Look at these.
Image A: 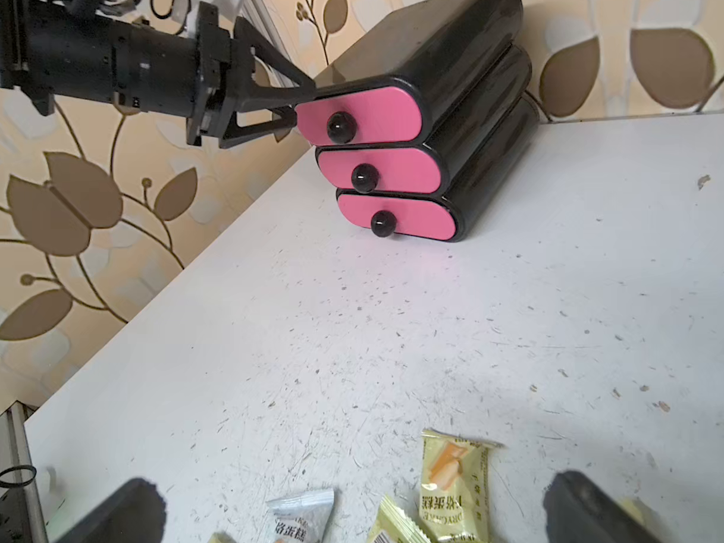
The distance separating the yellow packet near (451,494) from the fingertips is 7.7 inches.
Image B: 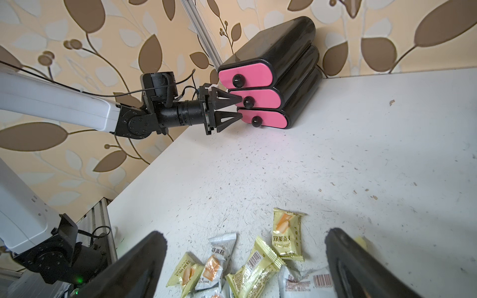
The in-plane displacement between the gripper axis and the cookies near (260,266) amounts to 1.0 inches right and 6.4 inches down.
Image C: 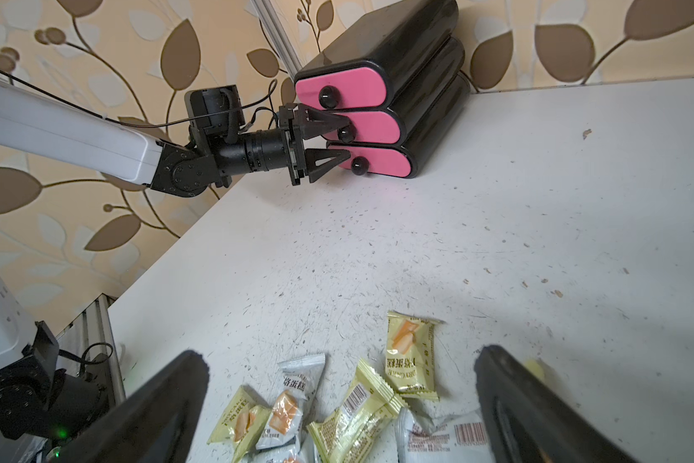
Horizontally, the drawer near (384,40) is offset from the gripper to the right.
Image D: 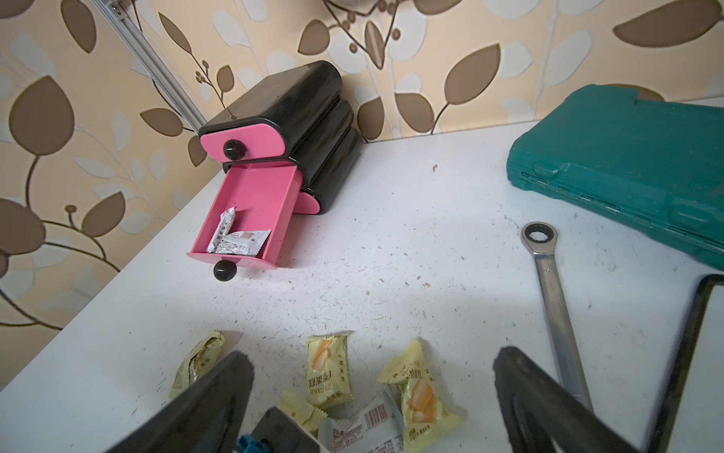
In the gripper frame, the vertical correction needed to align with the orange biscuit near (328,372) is 6.3 inches down.
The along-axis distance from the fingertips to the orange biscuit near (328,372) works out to 4.3 inches.
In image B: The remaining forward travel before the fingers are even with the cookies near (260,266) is 3.1 inches.
